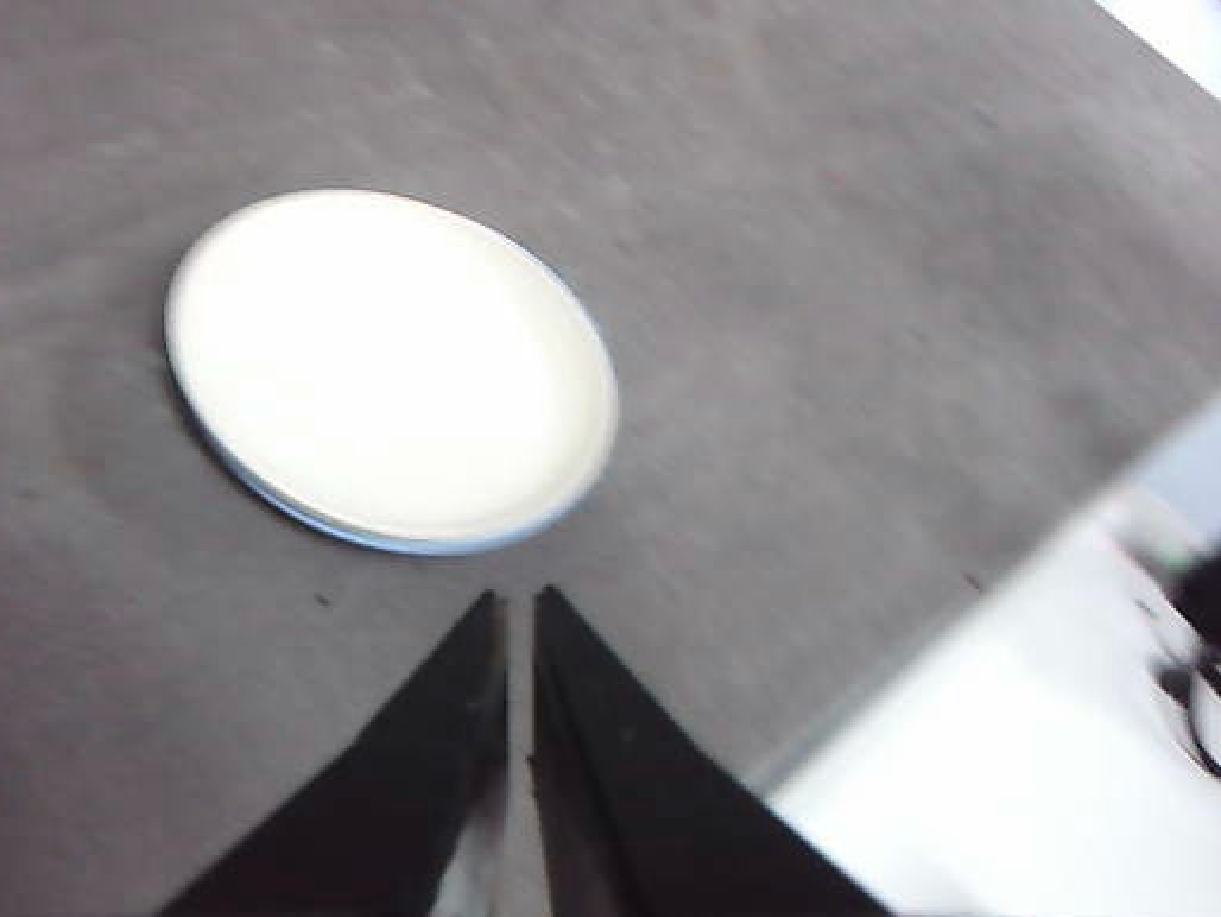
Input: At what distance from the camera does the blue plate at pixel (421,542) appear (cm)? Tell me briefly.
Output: Approximately 45.3 cm.
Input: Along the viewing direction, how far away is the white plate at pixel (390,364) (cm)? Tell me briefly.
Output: 51.8 cm from the camera.
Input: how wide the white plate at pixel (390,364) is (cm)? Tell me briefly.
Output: Probably around 21.4 cm.
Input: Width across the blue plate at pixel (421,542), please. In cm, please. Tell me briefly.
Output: Maybe 21.4 cm.
